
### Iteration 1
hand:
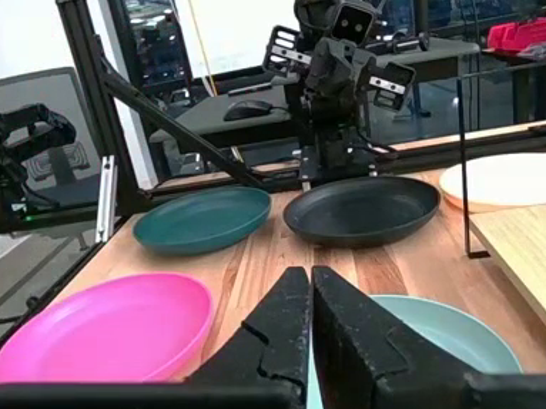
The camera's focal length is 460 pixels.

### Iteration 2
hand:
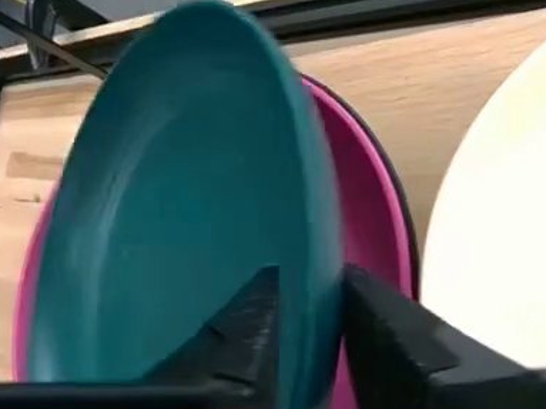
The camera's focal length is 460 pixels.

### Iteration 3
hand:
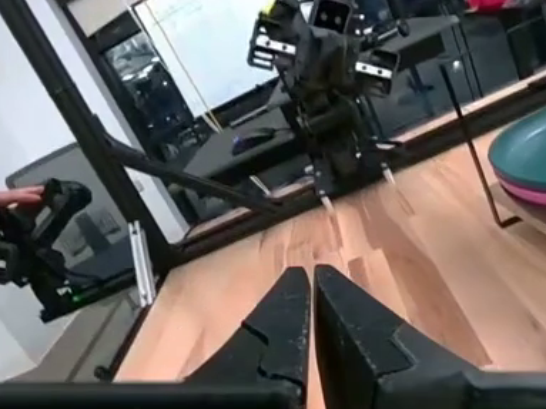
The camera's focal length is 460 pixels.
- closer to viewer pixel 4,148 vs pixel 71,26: pixel 4,148
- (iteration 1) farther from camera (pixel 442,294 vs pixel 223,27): pixel 223,27
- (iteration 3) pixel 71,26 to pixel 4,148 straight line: 139cm
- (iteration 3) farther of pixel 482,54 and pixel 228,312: pixel 482,54
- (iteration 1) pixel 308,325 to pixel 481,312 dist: 37cm
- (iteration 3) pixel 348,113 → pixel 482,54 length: 296cm
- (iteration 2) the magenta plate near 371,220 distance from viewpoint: 16cm
